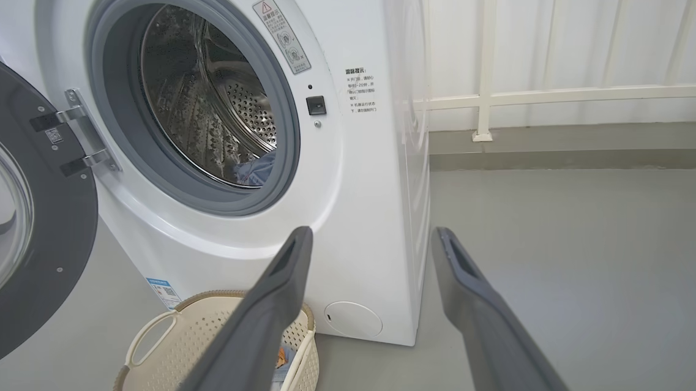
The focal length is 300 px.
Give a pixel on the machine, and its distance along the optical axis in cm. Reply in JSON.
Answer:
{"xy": [363, 211], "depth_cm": 39.0}

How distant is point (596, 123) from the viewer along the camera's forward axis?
42.17 inches

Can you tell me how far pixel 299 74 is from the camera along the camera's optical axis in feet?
1.100

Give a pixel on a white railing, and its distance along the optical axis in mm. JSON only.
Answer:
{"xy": [522, 95], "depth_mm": 1000}

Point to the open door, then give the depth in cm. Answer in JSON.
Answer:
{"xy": [44, 242], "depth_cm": 42.4}

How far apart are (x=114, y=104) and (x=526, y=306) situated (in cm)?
77.9

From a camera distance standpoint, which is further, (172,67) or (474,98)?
(474,98)

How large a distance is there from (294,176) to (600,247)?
70.8 cm

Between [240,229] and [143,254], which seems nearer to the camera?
[240,229]

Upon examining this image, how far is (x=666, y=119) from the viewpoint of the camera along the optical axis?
98.6cm

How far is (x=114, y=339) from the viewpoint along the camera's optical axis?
27.19 inches

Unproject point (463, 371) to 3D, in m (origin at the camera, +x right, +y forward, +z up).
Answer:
(0.186, 0.487, -0.285)

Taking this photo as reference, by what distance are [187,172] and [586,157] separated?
1122mm

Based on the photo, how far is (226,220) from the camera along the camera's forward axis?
1.656 feet

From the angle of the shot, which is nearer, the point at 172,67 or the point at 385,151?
the point at 385,151

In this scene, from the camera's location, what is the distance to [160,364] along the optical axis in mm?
511

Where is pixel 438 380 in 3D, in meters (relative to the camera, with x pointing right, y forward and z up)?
(0.147, 0.492, -0.301)

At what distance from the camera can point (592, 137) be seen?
3.243ft

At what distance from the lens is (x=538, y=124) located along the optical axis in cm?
113.9

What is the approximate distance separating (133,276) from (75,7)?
0.746 m

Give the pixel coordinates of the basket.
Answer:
(173, 322)
